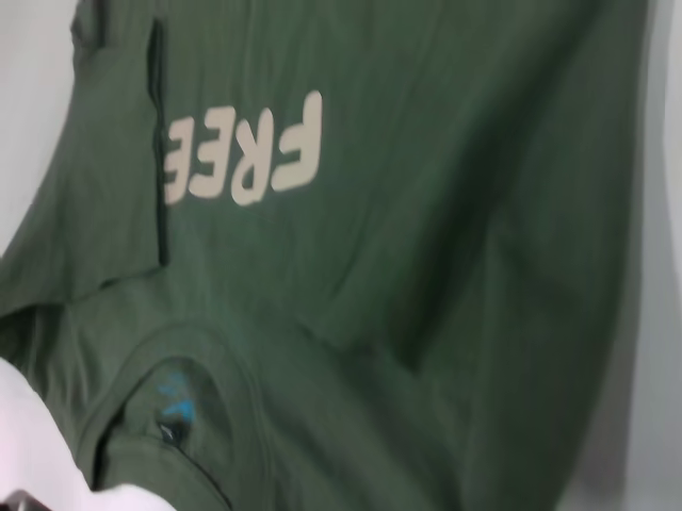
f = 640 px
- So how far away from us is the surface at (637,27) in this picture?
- Looks like 21.3 cm.
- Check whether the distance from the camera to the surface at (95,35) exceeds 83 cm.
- no
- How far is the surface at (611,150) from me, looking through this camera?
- The surface at (611,150) sits about 21.1 cm away.
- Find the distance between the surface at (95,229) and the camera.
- 47.7 cm from the camera.
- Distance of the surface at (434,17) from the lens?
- About 27.7 cm from the camera.
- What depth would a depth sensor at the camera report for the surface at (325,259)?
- The surface at (325,259) sits about 29.8 cm away.
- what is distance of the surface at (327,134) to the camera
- The depth is 31.3 cm.
